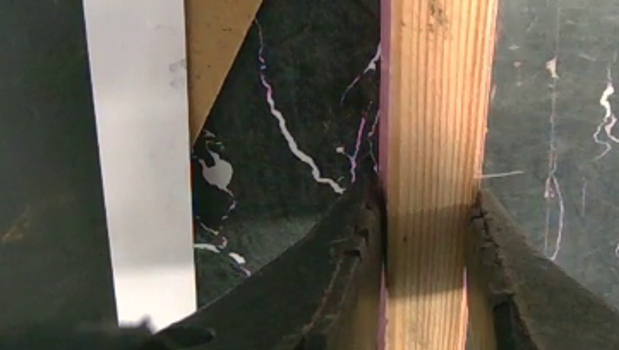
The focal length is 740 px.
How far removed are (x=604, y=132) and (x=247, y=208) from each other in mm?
74

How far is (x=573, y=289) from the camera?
90mm

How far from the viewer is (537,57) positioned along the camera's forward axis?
0.135 m

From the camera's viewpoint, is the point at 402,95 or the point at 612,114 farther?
the point at 612,114

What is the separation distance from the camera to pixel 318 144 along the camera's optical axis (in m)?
0.146

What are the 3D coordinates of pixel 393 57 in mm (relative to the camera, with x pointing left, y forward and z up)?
(-13, 116, 19)

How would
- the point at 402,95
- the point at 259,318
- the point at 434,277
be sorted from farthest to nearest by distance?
1. the point at 434,277
2. the point at 402,95
3. the point at 259,318

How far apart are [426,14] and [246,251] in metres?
0.071

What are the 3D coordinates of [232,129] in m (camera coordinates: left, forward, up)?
(0.014, 0.144, 0.009)

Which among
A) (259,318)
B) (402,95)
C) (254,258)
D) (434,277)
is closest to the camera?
(259,318)

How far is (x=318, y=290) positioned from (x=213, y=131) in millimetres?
59

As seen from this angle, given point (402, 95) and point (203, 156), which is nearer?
point (402, 95)

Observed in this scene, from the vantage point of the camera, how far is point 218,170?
0.149 m

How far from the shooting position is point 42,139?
142 mm

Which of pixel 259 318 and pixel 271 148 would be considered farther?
pixel 271 148

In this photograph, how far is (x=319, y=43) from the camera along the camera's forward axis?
134 mm

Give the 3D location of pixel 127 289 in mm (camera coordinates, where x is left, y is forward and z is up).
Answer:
(36, 163, -23)

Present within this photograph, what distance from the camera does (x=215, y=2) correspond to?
128 millimetres

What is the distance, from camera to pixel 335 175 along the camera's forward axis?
15.0 cm

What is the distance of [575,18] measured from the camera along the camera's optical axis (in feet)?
0.428

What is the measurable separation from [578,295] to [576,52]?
64 mm

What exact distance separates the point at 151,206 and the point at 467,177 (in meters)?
0.062

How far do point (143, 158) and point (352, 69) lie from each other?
4.2 centimetres
